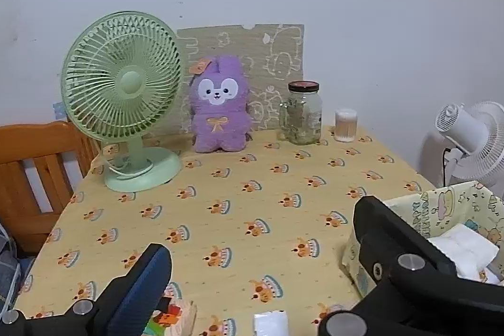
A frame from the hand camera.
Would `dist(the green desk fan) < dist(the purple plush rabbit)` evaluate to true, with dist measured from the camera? yes
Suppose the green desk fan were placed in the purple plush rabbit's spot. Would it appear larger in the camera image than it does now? no
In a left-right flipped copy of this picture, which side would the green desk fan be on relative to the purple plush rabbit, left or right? right
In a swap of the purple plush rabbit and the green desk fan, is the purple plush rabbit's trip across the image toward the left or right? left
